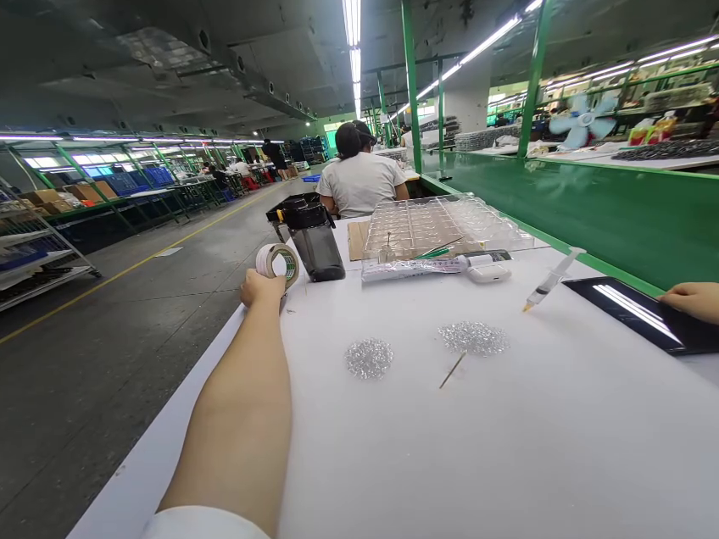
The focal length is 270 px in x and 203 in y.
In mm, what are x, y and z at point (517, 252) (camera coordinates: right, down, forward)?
(304, -42, 519)

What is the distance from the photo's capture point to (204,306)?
195.9 cm

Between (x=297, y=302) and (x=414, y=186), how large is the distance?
5.367ft

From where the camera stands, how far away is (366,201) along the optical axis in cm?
133.5

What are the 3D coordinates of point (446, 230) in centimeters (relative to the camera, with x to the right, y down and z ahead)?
(20.6, -12.3, 63.6)

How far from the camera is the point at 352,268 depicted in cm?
55.9

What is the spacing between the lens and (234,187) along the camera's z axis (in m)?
7.13

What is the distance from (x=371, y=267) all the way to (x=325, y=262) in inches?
3.92

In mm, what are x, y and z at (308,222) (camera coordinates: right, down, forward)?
(-87, -106, 452)

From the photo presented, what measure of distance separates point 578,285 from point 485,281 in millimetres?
117

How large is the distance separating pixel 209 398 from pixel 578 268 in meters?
0.53

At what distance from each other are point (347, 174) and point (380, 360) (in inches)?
49.29

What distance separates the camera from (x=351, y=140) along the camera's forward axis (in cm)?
127.4

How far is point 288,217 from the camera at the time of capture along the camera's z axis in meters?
0.44

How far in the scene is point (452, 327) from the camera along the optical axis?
32.4 centimetres

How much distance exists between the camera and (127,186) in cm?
571.7

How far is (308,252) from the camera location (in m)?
0.49

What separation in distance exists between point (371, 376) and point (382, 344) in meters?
0.05
